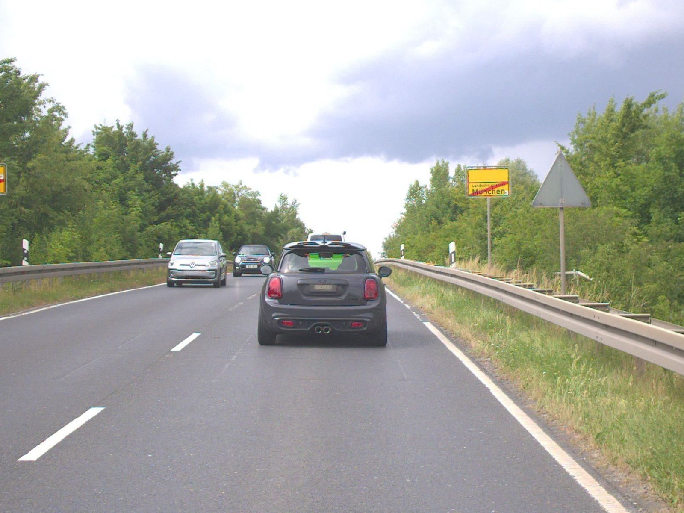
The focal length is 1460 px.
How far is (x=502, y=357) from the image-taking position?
17797mm

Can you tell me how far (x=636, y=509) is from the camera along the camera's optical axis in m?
8.19

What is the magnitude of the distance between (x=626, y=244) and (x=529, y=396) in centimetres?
1378

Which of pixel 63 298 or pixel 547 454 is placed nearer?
pixel 547 454

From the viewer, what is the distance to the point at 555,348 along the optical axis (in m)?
16.7

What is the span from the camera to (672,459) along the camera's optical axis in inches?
351

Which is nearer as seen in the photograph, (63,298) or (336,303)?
(336,303)

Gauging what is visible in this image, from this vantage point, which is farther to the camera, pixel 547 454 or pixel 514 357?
pixel 514 357

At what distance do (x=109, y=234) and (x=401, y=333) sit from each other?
33.5 m

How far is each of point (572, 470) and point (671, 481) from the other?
3.31 ft

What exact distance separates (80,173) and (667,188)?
2720cm

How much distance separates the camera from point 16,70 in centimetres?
4193

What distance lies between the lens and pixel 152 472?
9.38 metres

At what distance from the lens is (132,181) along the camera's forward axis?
77818 mm

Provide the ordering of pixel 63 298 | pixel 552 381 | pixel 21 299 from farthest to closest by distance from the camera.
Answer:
pixel 63 298 → pixel 21 299 → pixel 552 381

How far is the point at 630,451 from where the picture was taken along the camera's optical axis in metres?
9.73

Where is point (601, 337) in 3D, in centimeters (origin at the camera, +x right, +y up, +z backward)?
(251, -78, -1417)

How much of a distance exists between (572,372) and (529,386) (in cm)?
58

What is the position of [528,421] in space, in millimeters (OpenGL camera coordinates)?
(1524, -1341, -11964)

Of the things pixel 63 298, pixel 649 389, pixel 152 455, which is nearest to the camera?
pixel 152 455

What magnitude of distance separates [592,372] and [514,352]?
10.4 ft

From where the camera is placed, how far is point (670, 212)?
34.1 meters

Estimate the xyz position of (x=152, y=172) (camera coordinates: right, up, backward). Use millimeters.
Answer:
(-10151, 4481, -78568)
